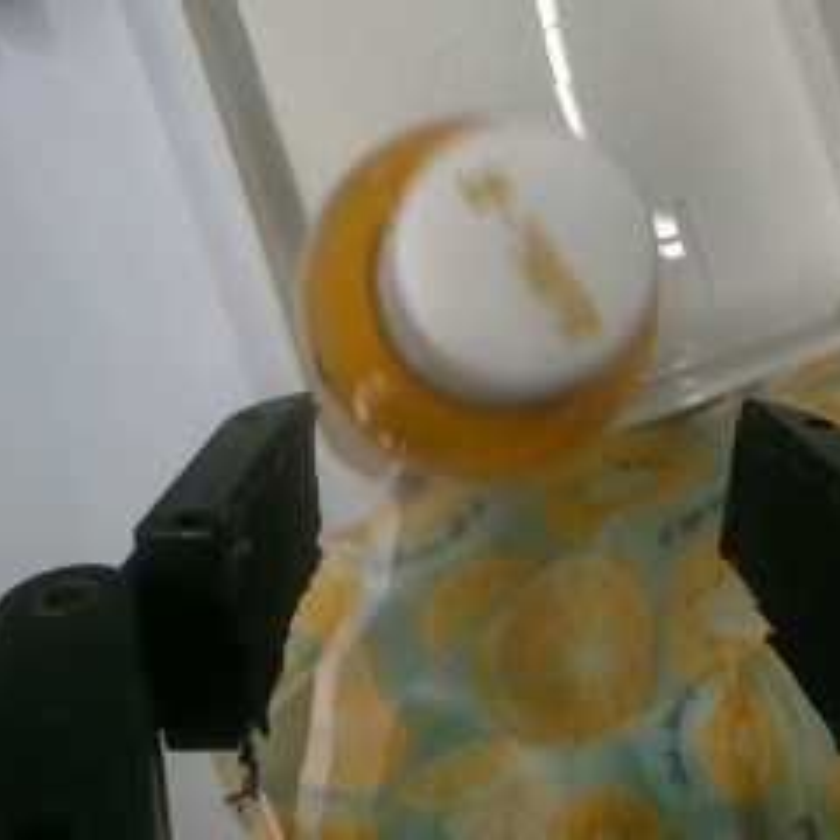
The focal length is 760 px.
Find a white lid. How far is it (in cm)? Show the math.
Pixel: (516, 246)
Edges: (516, 127), (516, 404)
Span in the image = 404 - 127 = 277 px
Actual span ≈ 3.1 cm
Distance from the camera = focal length × actual span / span in the image = 760 × 3.1 / 277 = 8.5 cm
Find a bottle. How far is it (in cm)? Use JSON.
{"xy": [477, 271], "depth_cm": 8.4}
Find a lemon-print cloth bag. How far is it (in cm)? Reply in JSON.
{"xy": [558, 698], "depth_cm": 16.6}
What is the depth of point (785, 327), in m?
0.250
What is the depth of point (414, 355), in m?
0.090
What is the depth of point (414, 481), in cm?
19.9
